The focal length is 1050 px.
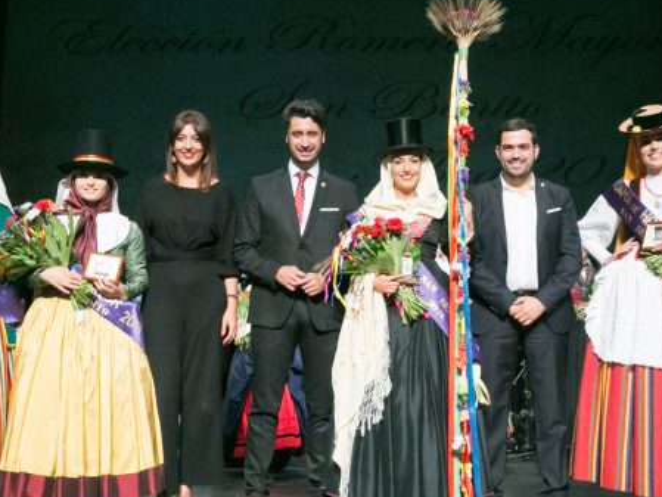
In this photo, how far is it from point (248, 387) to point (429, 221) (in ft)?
7.91

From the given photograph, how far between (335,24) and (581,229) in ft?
12.2

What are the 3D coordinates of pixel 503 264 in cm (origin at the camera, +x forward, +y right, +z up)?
(403, 66, -6)

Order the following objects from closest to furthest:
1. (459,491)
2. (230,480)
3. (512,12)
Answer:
(459,491) → (230,480) → (512,12)

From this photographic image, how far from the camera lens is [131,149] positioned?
7.43m

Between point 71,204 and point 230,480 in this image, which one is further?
point 230,480

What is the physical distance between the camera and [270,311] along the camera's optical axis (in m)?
4.00

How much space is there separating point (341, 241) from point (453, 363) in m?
0.62

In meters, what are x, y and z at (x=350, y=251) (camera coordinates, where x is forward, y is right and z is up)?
(3.90, 0.07, -0.01)

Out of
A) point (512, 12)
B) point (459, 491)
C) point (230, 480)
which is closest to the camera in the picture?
point (459, 491)

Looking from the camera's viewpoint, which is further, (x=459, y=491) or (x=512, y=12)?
(x=512, y=12)

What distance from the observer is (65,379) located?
12.7 feet

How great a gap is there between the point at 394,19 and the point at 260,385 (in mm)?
4121

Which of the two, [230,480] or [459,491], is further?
[230,480]

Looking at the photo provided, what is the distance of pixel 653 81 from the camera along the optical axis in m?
7.24

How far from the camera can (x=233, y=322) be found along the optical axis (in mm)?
4074

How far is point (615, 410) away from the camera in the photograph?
3939 mm

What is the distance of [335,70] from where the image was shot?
7469 mm

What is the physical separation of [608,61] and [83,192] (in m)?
4.45

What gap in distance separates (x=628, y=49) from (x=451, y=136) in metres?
3.92

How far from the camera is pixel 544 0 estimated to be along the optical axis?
7311mm

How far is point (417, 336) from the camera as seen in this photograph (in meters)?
3.90

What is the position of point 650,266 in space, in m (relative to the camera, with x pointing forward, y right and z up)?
(3.96, 1.22, -0.07)
